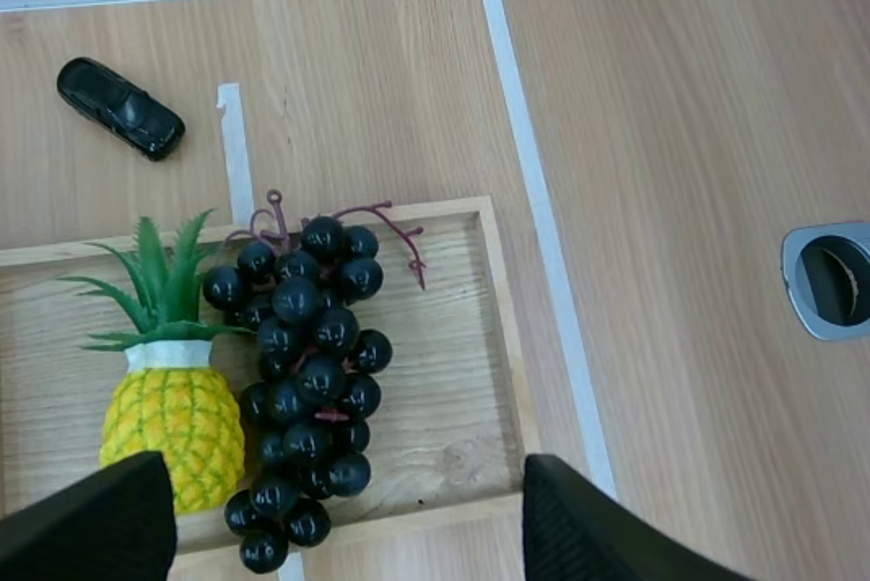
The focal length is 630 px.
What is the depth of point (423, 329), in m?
0.33
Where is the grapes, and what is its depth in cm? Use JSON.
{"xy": [300, 383], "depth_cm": 26.8}
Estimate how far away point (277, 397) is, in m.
0.28
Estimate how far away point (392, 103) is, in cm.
36.7
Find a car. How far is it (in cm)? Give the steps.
Location: (121, 108)
Edge pixels: (62, 70), (178, 145)
Size in pixels = sqrt((178 - 62)**2 + (145 - 70)**2) = 138 px
Actual size ~ 7.0 cm
Depth = focal length * actual size / size in pixels = 630 * 7.0 / 138 = 32.0 cm
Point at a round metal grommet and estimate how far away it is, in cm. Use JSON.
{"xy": [848, 277], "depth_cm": 37.4}
